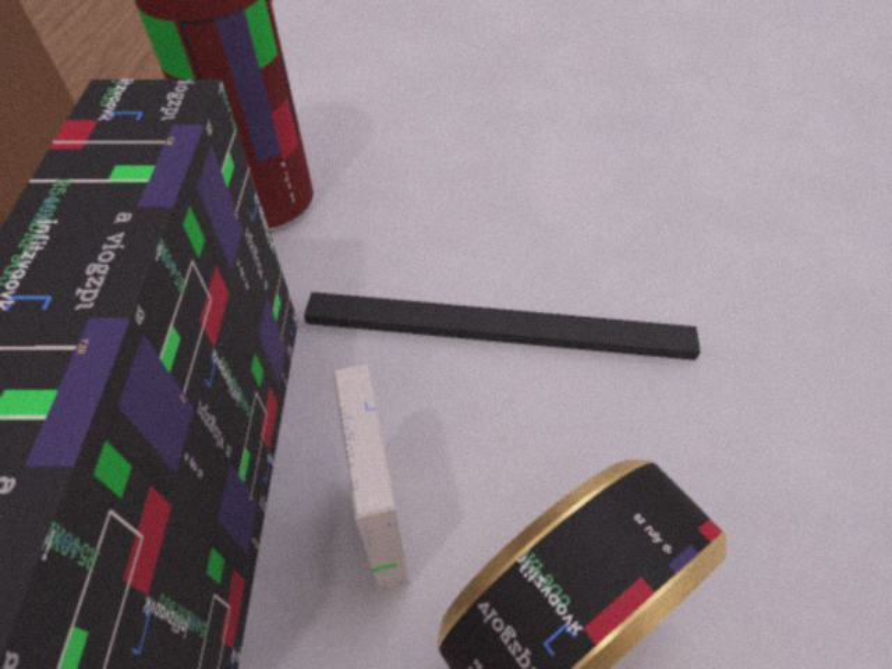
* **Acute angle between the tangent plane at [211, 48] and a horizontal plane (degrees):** 90°
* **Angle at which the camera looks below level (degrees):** 54°
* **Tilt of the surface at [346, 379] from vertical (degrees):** 90°
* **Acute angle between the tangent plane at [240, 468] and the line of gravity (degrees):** 0°
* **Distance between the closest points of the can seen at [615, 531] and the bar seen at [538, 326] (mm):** 85 mm
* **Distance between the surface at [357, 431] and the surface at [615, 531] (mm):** 73 mm
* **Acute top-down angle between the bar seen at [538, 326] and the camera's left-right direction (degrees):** 7°
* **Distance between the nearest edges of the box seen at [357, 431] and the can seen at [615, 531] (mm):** 24 mm
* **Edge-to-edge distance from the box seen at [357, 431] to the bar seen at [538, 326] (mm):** 69 mm
